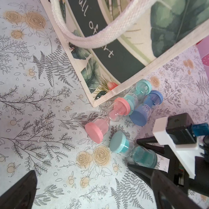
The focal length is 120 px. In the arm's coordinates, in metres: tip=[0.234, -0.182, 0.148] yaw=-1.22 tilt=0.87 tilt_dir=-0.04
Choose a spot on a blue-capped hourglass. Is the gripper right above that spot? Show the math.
Blue-capped hourglass: at (146, 110)
Where the gripper would land: (64, 160)
Gap right in the picture: about 0.175 m
Gap up in the picture: about 0.099 m
Picture right, in the arm's axes = (cos(yaw), sin(yaw)) = (cos(-1.22), sin(-1.22)) = (0.344, -0.939)
Picture up, in the arm's axes = (-sin(yaw), cos(yaw)) = (0.939, 0.344)
Move = gap right * picture right + gap up * picture up = 0.175 * (0.344, -0.939) + 0.099 * (0.939, 0.344) = (0.153, -0.130) m
Goal = tip + move = (0.234, -0.182) + (0.153, -0.130) = (0.387, -0.312) m
Distance to move = sqrt(0.153^2 + (-0.130)^2) = 0.201 m
Lined up (within 0.02 m)? 0.201 >= 0.02, so no
